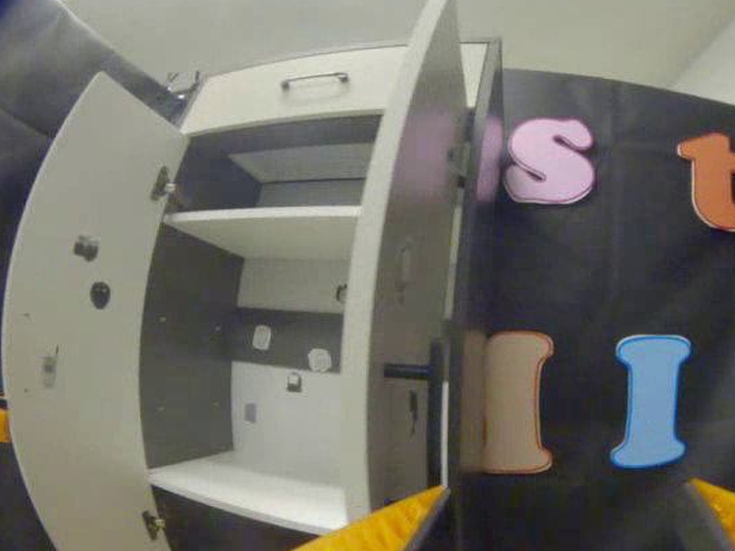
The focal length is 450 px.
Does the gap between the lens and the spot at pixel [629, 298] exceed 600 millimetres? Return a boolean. true
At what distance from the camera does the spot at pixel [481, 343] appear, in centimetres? About 72.2 centimetres.
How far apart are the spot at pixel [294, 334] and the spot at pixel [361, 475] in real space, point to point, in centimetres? I'd say 69.8 centimetres.
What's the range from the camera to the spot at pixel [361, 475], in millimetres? Roughly 228 millimetres from the viewpoint.
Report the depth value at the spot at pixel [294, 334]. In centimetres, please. Its depth is about 91.1 centimetres.
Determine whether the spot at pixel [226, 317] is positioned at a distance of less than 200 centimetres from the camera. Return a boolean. true
